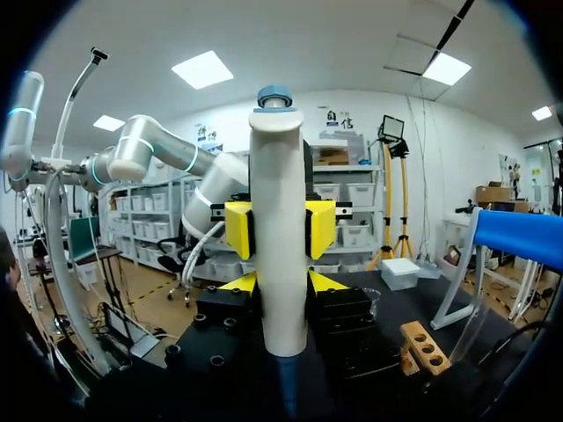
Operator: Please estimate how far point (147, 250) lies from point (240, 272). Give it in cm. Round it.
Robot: 169 cm
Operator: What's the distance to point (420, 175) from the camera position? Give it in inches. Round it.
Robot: 81 in
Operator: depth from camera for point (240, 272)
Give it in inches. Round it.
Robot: 79 in
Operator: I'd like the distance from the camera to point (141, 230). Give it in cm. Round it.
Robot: 232 cm
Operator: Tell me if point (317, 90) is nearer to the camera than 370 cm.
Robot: yes
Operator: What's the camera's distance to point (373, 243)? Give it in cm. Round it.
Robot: 188 cm
